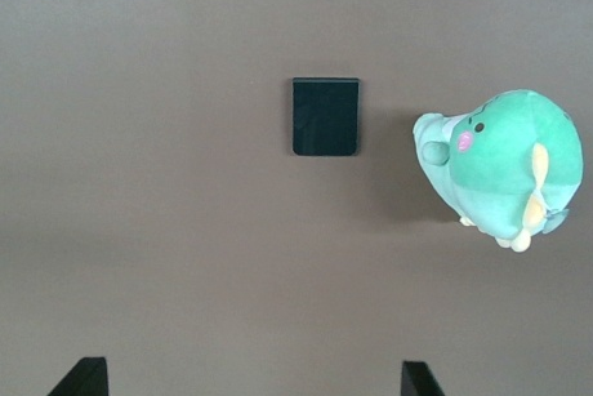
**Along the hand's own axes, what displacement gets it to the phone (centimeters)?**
Right 5.2 cm, up 9.7 cm and forward 40.8 cm.

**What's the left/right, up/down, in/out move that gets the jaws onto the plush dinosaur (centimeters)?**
Right 18.1 cm, up 5.3 cm and forward 23.1 cm.

